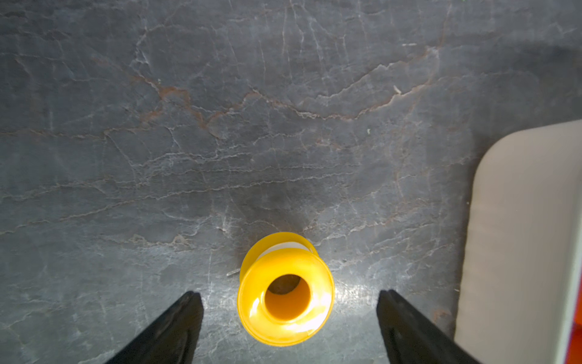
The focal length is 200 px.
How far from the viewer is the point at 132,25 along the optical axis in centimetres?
11.1

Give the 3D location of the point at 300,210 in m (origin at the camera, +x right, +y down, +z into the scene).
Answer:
(0.008, 0.017, 0.141)

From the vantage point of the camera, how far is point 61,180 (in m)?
0.112

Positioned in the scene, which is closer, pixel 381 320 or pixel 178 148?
pixel 381 320

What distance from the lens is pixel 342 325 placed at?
157 millimetres

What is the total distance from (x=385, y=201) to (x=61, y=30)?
21.5 cm

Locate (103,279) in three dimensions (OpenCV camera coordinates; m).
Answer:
(-0.111, 0.054, 0.122)

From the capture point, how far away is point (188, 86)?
4.69 inches

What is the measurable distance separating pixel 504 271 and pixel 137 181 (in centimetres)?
23.9

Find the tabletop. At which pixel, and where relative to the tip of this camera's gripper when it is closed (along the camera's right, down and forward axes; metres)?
[283,126], offset (-0.004, -0.086, 0.037)

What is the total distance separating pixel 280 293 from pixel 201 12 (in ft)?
0.562

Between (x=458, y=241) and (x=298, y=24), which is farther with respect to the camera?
(x=458, y=241)

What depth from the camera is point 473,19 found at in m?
0.151

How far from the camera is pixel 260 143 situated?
131mm

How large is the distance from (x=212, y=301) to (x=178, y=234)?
1.89 inches

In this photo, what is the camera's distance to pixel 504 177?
0.450ft

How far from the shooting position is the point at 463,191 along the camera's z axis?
0.165m

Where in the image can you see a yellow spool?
[285,302]

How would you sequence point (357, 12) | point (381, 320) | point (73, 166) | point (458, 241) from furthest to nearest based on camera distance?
point (458, 241)
point (357, 12)
point (73, 166)
point (381, 320)
